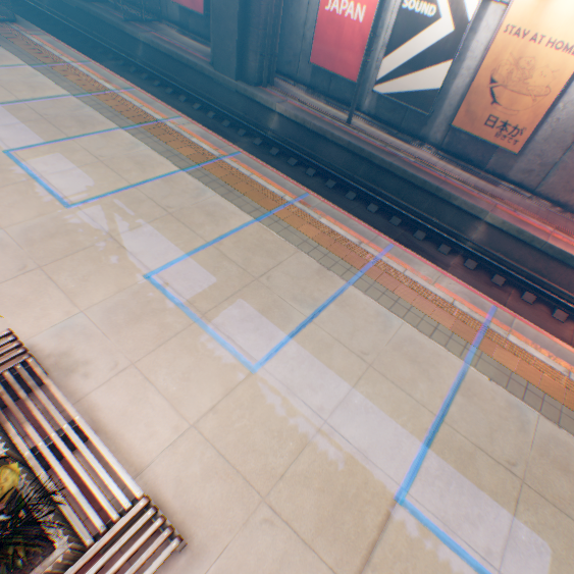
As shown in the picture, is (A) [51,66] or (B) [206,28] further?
(B) [206,28]

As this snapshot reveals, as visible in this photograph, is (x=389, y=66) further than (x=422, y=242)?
Yes

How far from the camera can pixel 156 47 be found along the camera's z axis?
18.2m

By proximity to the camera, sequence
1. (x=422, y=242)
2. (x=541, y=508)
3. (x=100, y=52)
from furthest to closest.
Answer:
(x=100, y=52) > (x=422, y=242) > (x=541, y=508)

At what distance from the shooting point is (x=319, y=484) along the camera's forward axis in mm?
4642

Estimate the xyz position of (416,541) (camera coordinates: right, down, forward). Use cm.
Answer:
(180, 354, 433)

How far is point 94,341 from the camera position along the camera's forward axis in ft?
18.6

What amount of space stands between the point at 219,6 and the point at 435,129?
10.6 metres

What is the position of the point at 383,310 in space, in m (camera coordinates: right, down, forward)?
(2.18, 0.54, 7.24)

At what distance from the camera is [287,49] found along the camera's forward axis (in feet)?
53.6

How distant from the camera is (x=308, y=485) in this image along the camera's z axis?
15.1 ft

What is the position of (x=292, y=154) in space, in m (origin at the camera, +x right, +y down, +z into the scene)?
(0.23, -5.62, 14.15)

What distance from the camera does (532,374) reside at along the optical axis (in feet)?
21.9

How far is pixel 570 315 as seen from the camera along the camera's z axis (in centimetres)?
1015

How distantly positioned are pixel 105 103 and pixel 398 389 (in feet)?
43.8

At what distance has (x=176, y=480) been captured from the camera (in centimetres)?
442

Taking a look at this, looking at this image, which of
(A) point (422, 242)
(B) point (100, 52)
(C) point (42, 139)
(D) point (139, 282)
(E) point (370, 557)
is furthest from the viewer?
(B) point (100, 52)

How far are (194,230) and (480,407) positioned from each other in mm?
7224

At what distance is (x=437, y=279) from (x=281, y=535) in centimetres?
673

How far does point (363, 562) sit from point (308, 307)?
14.1ft

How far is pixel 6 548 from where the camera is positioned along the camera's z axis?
3.05m

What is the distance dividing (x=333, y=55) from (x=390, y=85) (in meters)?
2.96

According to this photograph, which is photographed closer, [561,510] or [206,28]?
[561,510]
